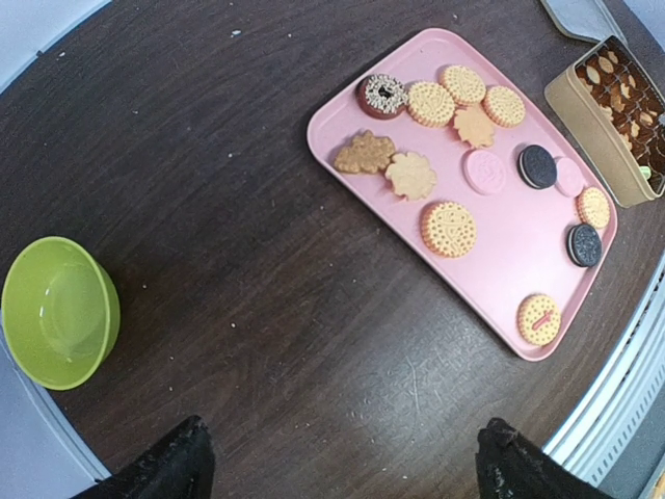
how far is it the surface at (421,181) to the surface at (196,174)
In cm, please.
18.8 cm
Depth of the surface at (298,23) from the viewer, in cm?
30.3 cm
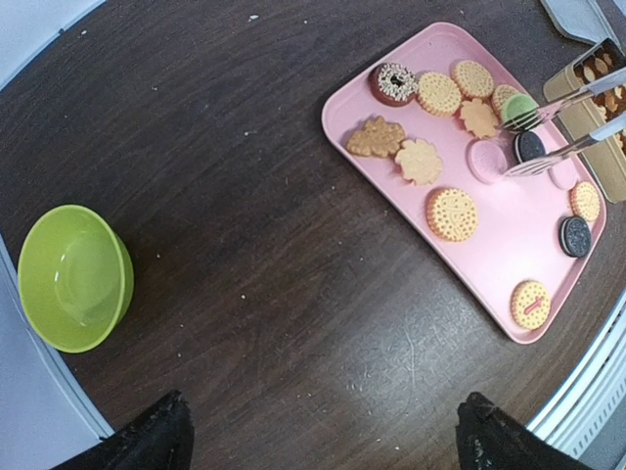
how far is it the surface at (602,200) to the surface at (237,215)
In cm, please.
41.2 cm
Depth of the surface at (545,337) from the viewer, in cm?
28.6 cm
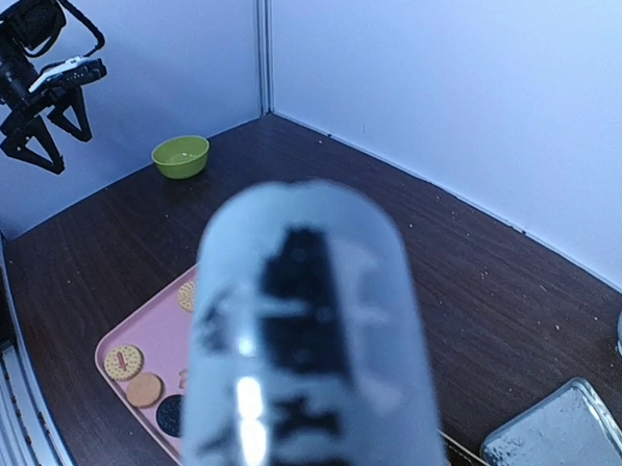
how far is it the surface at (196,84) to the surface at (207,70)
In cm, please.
4.4 cm
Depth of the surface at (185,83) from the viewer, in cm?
71.5 cm
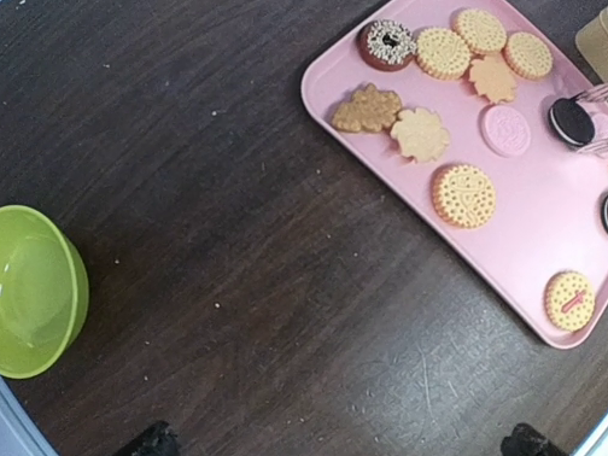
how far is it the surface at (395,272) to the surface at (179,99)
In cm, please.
20.8 cm
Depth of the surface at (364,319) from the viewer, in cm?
27.5 cm
